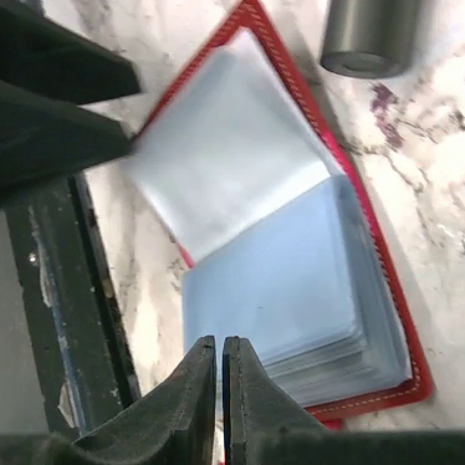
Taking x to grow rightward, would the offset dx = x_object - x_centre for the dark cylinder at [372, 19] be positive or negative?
Positive
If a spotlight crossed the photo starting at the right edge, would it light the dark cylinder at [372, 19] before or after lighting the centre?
Before
